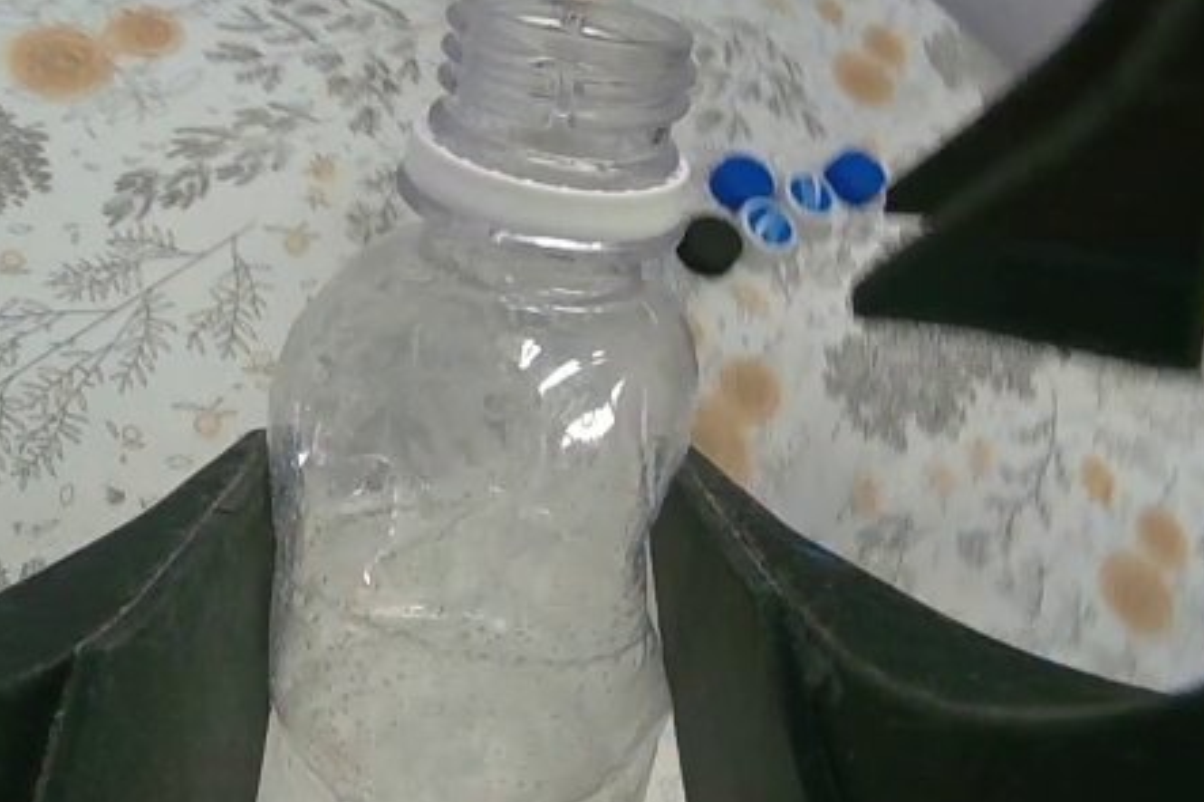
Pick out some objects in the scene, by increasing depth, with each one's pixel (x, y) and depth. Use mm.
- black bottle cap: [710, 246], 491 mm
- blue bottle cap: [765, 224], 505 mm
- blue bottle cap: [737, 178], 518 mm
- blue bottle cap: [811, 197], 527 mm

